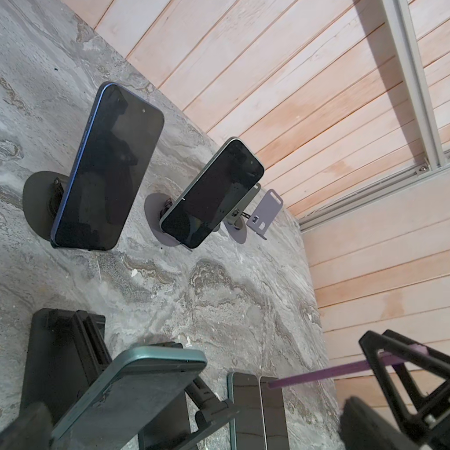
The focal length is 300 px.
Suppose a half-photo thumbnail must include the blue phone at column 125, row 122. Which half, left or right, should it show?
Options: left | right
left
Trimming one side off the image so that the blue phone is cut out, which side goes, the right or left?
Options: right | left
left
